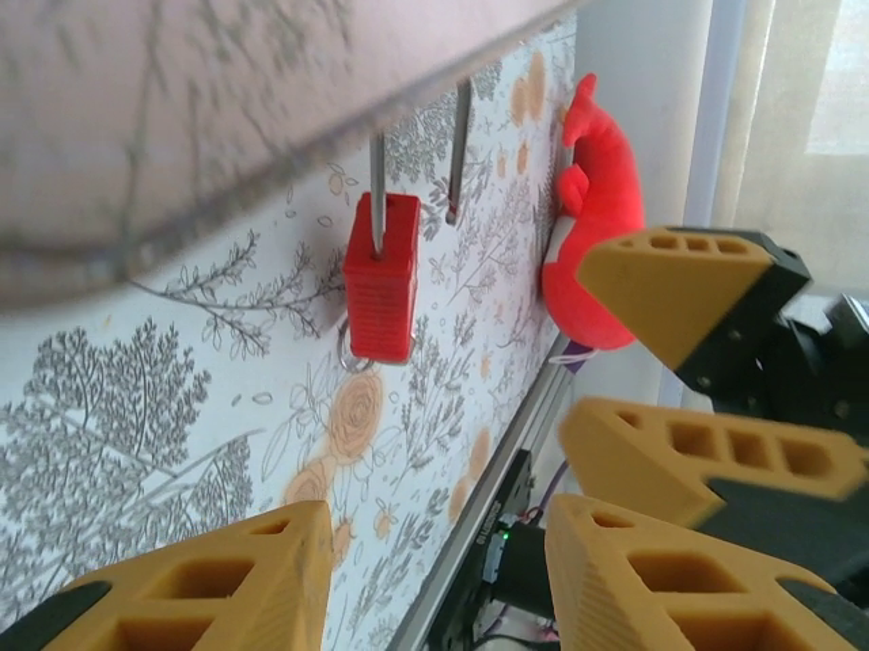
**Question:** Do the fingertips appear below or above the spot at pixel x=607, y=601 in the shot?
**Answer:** above

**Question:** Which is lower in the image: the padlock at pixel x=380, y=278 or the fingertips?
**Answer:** the fingertips

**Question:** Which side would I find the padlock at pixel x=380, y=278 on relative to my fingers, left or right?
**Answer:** left

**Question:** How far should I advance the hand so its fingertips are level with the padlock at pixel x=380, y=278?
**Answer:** 83 mm

